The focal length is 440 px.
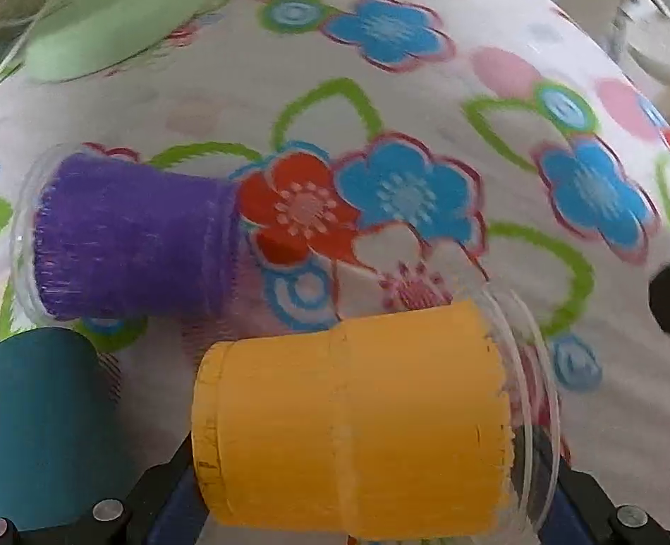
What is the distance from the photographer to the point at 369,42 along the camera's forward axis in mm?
256

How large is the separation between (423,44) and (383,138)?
95mm

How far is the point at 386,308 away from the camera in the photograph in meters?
0.184

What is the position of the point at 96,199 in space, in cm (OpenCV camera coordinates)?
(-8.4, -2.7, 13.5)

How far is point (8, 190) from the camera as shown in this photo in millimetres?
216

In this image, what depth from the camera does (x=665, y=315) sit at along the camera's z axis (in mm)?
83

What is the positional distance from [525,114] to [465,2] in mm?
130

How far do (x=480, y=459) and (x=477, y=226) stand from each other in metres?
0.141

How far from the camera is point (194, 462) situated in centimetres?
8.9

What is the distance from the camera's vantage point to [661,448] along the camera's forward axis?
15.4 centimetres

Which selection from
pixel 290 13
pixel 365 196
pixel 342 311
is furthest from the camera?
pixel 290 13

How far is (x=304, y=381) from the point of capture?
0.091m

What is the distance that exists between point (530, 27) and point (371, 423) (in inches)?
13.00

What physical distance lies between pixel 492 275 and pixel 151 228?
0.477 feet

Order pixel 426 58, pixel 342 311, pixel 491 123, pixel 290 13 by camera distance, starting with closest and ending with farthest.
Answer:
1. pixel 342 311
2. pixel 491 123
3. pixel 426 58
4. pixel 290 13

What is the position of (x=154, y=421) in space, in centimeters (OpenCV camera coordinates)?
(-7.8, 6.1, 16.4)

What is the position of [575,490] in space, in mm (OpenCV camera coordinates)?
(51, 46, 73)

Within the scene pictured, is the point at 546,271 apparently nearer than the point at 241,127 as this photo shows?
Yes

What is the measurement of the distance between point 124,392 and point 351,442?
0.129m

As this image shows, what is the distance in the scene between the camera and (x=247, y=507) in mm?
89

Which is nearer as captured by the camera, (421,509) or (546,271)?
(421,509)

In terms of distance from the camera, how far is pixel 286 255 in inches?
7.63

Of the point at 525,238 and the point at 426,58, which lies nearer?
the point at 525,238
